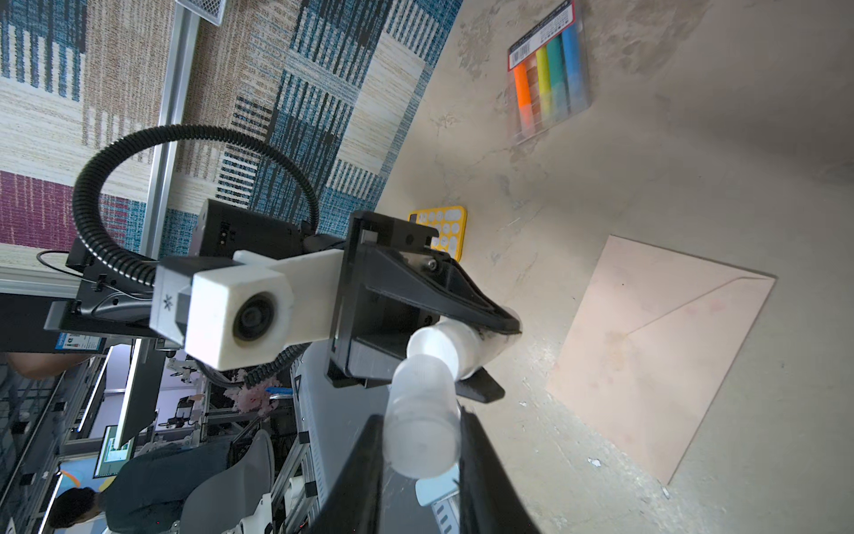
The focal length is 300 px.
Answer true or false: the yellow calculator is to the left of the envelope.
true

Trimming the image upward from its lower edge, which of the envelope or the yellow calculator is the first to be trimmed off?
the envelope

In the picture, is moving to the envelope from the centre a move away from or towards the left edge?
away from

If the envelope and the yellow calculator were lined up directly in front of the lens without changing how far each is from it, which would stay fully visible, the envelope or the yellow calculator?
the envelope

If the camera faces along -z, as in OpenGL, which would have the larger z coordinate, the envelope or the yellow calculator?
the envelope

